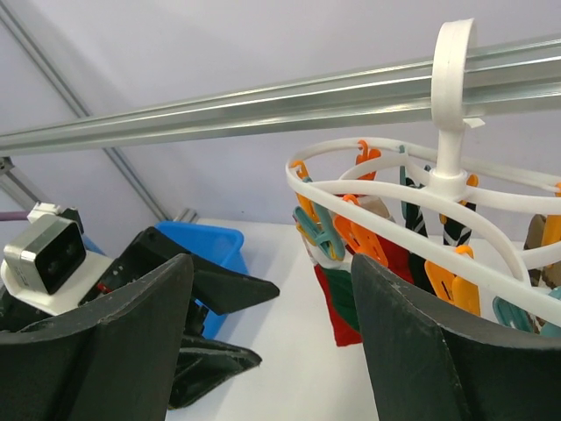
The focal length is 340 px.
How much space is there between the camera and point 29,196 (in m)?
0.657

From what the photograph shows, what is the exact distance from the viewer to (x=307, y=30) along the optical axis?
0.525 metres

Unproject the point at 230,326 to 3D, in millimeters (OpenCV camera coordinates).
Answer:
(-107, 244, 740)

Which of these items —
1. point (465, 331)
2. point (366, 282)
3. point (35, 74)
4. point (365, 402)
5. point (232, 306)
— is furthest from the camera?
point (35, 74)

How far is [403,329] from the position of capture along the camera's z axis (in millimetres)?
89

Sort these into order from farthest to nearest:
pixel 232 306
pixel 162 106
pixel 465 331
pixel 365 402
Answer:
pixel 365 402 > pixel 162 106 > pixel 232 306 > pixel 465 331

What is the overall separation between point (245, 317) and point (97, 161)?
0.592 metres

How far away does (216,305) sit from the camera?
0.296 meters

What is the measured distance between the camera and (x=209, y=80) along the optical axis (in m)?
0.667

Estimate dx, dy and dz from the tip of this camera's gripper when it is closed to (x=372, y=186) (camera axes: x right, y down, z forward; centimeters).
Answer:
(7.0, -4.0, 9.9)

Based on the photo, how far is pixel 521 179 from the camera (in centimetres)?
23.1

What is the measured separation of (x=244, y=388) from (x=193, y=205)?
572 millimetres

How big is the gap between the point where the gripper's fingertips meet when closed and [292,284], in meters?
0.632

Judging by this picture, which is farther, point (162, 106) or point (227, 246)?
point (227, 246)

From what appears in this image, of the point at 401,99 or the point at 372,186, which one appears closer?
the point at 401,99

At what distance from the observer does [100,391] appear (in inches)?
2.77

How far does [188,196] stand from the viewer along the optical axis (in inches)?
39.87

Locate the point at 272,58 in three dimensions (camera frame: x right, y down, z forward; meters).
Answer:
(-0.014, -0.263, 0.581)

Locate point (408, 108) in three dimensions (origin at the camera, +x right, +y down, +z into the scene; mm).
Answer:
(81, -66, 216)

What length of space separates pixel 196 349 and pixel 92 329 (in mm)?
166

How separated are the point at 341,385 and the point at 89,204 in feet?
2.547

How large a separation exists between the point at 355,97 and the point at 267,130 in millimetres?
80

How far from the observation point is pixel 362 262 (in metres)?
0.134

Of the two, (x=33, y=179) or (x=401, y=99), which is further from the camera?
(x=33, y=179)

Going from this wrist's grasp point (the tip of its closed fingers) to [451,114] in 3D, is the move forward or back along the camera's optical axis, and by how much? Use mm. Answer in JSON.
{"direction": "forward", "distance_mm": 42}

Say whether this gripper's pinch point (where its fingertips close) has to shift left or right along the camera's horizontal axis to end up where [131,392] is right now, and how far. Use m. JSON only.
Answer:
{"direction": "left", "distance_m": 0.033}

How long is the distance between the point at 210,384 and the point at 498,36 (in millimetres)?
512
